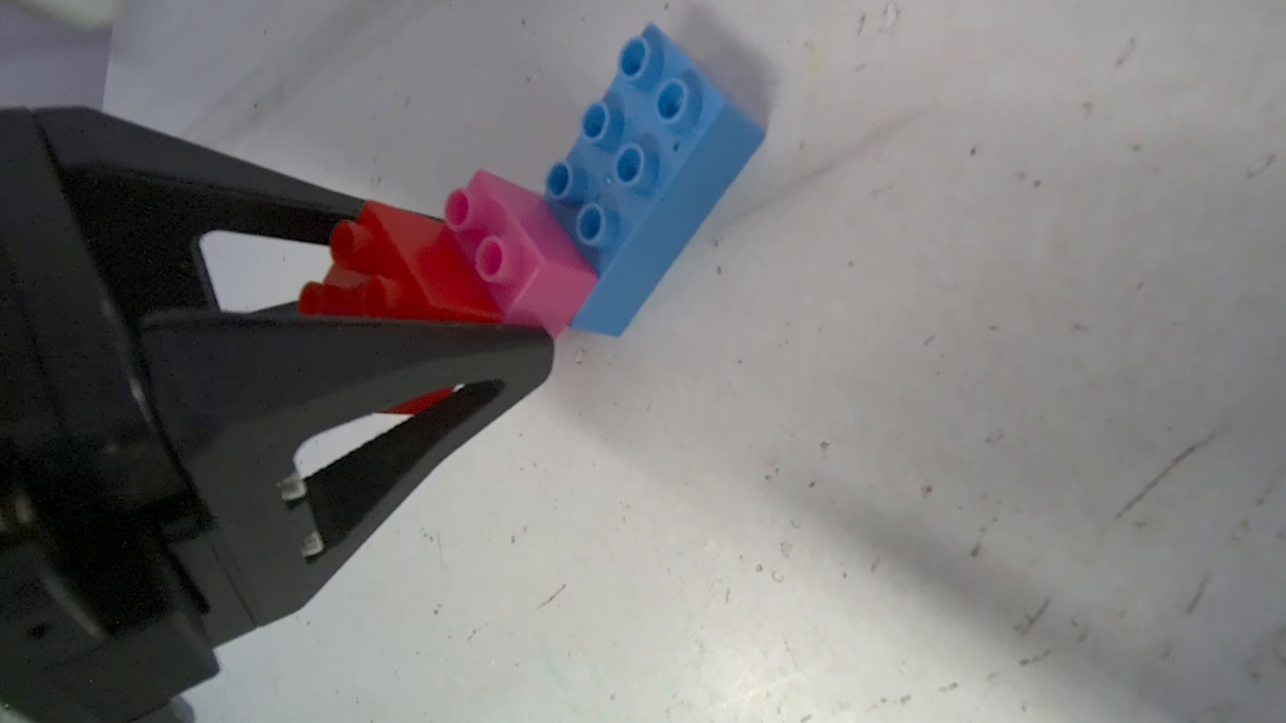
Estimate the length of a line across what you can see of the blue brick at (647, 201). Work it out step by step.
Real size ≈ 3.5 cm
Edges: (573, 147), (693, 236)
Size in the image = √((693 − 573)² + (236 − 147)²) = 149 px
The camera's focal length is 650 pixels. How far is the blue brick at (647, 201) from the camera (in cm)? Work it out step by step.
Depth = focal length × real size / size in the image = 650 × 3.5 / 149 = 15.3 cm
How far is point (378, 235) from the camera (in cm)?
13.6
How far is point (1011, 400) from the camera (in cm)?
12.7
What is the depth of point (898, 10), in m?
0.14
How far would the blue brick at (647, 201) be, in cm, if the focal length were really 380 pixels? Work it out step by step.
Depth = focal length × real size / size in the image = 380 × 3.5 / 149 = 8.9 cm
